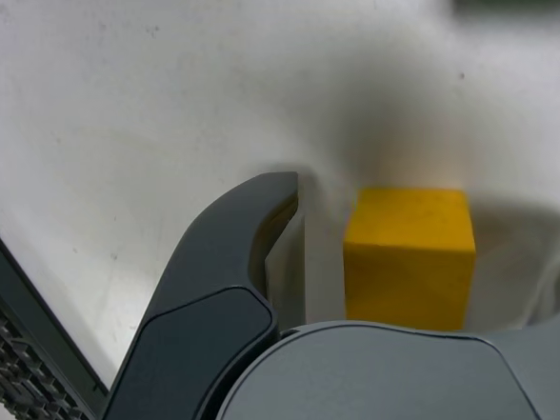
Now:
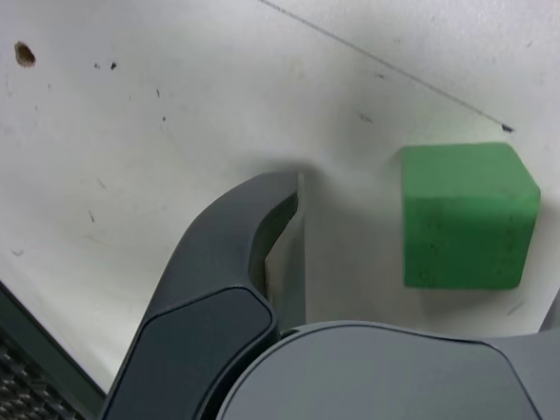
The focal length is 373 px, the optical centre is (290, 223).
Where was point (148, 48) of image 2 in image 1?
out of view
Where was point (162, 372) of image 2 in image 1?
on the gripper
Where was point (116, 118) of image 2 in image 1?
out of view
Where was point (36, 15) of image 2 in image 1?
out of view
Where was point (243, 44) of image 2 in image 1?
out of view
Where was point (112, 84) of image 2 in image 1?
out of view
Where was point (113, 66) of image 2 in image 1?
out of view
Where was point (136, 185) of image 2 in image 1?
out of view
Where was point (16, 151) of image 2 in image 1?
out of view
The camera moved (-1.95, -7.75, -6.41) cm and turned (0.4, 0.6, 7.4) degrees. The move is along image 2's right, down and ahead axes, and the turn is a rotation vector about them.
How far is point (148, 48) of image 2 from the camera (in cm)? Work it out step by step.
Match in image 1: out of view, so can't triangulate
Depth by eye ≈ 14.4 cm
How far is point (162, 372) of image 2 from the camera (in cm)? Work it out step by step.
Match in image 1: it moves with the camera, so can't triangulate
Depth by eye ≈ 6.3 cm
